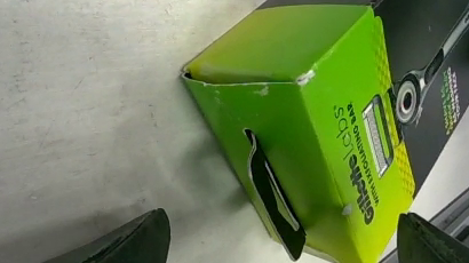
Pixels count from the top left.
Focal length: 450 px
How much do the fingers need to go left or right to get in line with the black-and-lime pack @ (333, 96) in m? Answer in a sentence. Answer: The left-right offset of the black-and-lime pack @ (333, 96) with respect to the end effector is 0.015 m to the right.
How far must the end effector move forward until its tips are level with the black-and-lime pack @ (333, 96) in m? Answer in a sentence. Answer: The axial distance from the jaws to the black-and-lime pack @ (333, 96) is 0.027 m.
